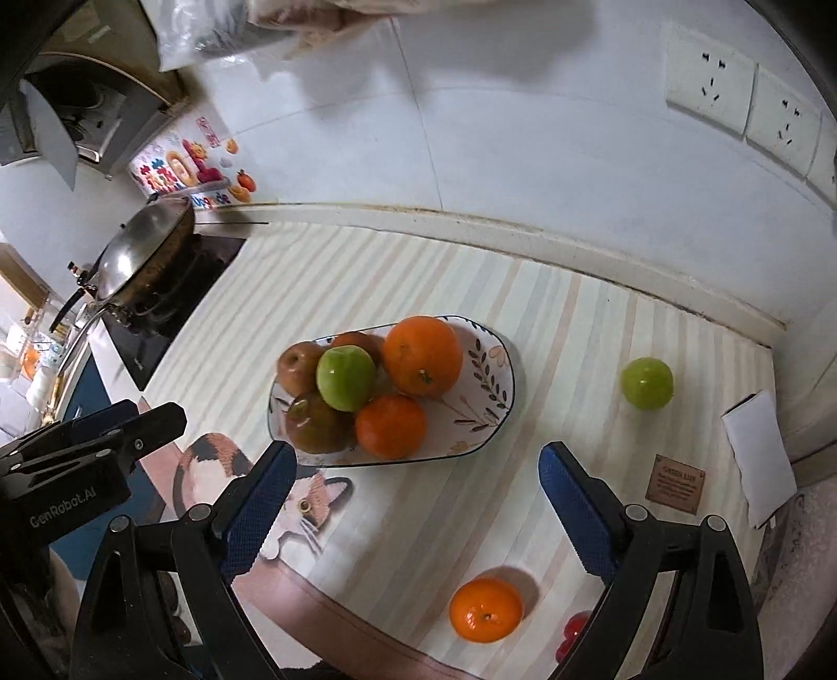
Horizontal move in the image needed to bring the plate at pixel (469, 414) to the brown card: right.
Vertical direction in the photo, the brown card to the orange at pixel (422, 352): up.
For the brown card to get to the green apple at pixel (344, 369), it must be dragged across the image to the left.
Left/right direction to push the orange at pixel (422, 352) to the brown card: right.
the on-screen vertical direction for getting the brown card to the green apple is up
